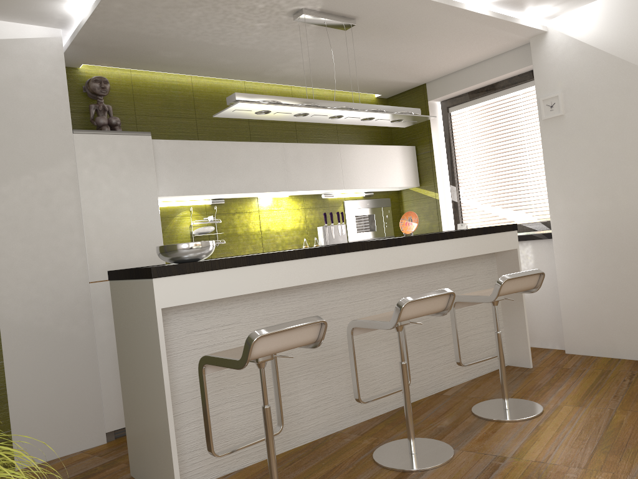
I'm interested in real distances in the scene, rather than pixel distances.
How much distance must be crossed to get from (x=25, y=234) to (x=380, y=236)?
3.52 meters

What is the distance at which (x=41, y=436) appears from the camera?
3416mm

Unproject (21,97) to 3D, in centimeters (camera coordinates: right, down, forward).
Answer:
(-188, -89, 348)

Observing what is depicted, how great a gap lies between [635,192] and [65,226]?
4.04 metres

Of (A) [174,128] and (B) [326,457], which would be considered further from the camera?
(A) [174,128]

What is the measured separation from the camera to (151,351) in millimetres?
2626

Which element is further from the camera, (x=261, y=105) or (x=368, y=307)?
(x=368, y=307)

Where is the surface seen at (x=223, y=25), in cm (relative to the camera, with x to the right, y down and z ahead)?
(-64, -142, 369)

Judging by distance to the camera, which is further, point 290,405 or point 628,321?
point 628,321

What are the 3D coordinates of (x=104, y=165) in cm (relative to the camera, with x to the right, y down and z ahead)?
(-146, -50, 376)

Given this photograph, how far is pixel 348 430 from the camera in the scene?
3380 millimetres

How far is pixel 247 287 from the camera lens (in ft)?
9.29

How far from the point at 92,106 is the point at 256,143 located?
130 cm

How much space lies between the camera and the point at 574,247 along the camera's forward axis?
4.51 metres

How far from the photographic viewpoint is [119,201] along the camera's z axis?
3.81 m

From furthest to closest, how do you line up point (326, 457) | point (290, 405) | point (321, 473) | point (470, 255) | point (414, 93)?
1. point (414, 93)
2. point (470, 255)
3. point (290, 405)
4. point (326, 457)
5. point (321, 473)

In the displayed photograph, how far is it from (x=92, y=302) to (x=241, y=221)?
5.25ft

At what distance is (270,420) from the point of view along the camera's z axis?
237 centimetres

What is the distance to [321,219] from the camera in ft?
17.9

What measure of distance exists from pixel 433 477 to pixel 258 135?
342 cm

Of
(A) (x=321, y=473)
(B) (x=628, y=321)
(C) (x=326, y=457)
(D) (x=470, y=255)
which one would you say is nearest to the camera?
(A) (x=321, y=473)

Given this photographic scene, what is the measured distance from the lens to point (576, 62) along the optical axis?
4.37 metres

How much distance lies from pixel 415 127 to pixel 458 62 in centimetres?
94
